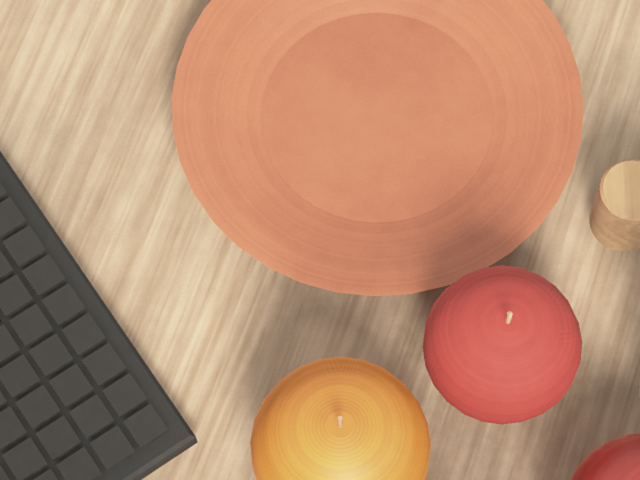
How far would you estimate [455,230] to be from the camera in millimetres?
922

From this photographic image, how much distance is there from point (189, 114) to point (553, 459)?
10.07 inches

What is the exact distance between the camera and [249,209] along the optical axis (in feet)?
3.03

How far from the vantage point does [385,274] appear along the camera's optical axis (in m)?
0.91

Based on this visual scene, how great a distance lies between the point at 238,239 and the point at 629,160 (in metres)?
0.20

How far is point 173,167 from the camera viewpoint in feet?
3.11

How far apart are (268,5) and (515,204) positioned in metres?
0.17

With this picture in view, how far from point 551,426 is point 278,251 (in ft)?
0.53

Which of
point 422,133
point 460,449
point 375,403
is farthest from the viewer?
point 422,133

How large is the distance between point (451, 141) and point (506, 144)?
29mm

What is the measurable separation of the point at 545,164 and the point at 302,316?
147mm

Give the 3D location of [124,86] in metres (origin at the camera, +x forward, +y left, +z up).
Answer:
(0.966, 0.104, 0.082)

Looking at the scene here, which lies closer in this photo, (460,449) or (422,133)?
(460,449)

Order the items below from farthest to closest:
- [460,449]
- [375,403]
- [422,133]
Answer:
1. [422,133]
2. [460,449]
3. [375,403]

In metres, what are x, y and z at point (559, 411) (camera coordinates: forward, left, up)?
(0.897, -0.118, -0.085)

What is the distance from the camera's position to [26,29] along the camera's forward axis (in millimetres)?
979

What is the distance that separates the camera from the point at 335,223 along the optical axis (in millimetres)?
929

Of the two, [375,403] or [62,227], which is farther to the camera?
[62,227]

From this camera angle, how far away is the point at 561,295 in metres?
0.86

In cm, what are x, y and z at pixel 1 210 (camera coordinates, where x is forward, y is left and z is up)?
(92.2, 16.2, 1.5)

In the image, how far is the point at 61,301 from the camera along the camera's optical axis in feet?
2.96

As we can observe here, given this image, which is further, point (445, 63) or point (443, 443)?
point (445, 63)

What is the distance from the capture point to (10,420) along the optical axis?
0.88 metres
